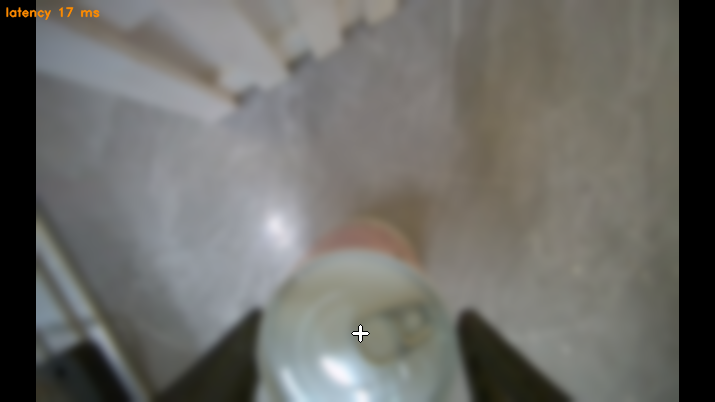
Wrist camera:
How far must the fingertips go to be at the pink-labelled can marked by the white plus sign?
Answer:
0.011 m
